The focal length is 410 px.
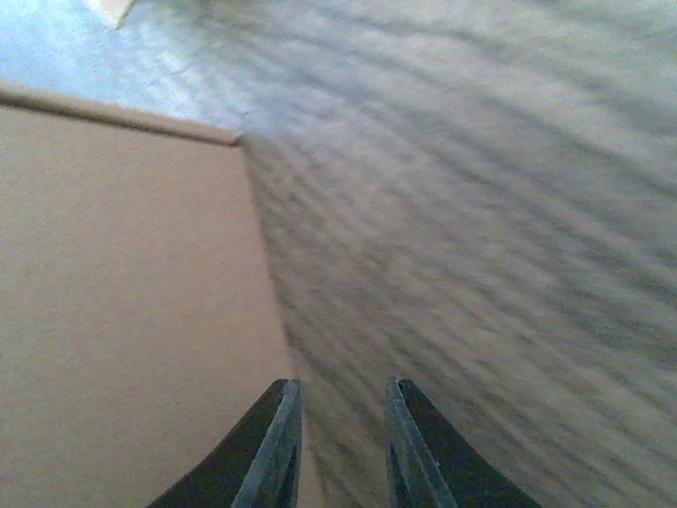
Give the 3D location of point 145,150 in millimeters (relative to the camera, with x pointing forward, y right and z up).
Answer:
(104, -49, 26)

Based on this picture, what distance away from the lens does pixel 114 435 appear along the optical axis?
0.072 m

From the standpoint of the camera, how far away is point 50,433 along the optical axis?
6.6 centimetres

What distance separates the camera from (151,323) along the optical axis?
0.283ft

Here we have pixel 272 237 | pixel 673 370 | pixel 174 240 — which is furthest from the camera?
pixel 272 237

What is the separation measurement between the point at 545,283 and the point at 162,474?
0.079 meters

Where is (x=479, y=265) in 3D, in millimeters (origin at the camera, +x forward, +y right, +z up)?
(85, 30, -2)

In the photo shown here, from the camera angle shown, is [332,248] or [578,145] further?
[332,248]

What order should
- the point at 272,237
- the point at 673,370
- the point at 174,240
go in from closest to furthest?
the point at 673,370
the point at 174,240
the point at 272,237

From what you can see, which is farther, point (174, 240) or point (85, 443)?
point (174, 240)

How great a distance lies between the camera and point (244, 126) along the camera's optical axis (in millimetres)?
133

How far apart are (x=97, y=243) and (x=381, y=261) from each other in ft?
0.205

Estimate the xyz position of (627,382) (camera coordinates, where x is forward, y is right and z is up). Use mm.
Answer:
(69, 49, -22)

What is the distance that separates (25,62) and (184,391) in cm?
32.5

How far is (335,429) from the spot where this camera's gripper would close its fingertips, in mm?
21

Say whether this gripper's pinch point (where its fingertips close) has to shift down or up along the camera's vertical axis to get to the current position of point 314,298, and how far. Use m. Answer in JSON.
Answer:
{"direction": "up", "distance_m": 0.022}

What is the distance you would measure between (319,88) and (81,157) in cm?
6.1

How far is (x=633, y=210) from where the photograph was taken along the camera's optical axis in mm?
68

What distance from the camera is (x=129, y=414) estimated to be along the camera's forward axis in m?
0.075

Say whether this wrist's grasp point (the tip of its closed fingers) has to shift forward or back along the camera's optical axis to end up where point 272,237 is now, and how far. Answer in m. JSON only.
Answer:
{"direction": "forward", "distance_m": 0.031}

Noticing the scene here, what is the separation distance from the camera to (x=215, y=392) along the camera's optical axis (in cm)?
9.0

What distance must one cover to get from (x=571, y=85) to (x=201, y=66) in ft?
0.408

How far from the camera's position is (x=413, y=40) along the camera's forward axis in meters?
0.093

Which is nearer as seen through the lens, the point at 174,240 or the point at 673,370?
the point at 673,370

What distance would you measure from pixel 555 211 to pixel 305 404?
8.4 centimetres

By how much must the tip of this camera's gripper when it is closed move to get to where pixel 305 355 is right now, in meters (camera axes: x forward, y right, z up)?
(0.024, -0.011, 0.005)

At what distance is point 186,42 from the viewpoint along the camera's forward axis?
15.5 centimetres
